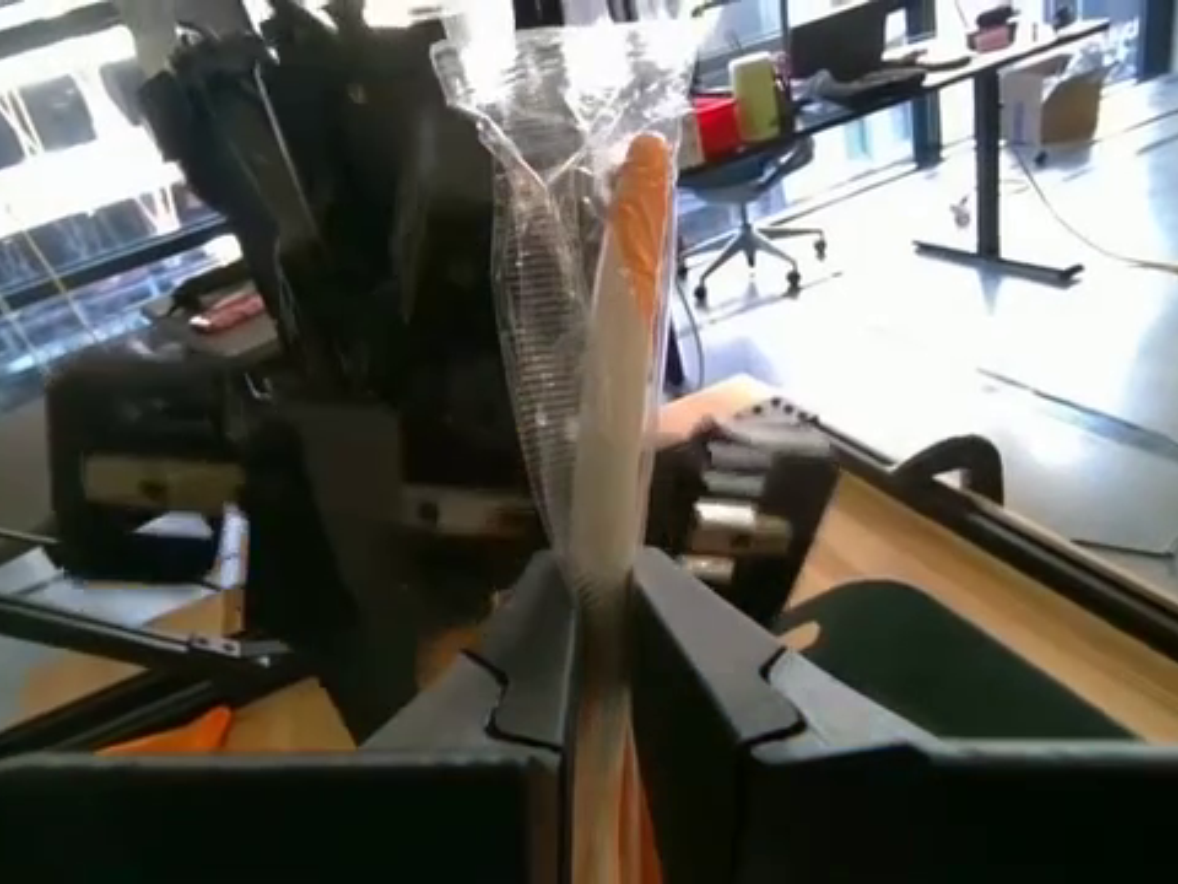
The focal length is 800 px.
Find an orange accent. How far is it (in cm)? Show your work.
Pixel: (644, 195)
Edges: (630, 287), (651, 134)
Size in the image = sqrt((651 - 630)**2 + (287 - 134)**2) = 154 px
Actual size ~ 1.9 cm
Depth = focal length * actual size / size in the image = 800 * 1.9 / 154 = 9.9 cm
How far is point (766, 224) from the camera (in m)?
3.682
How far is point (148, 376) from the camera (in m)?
0.178
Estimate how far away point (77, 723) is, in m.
0.615
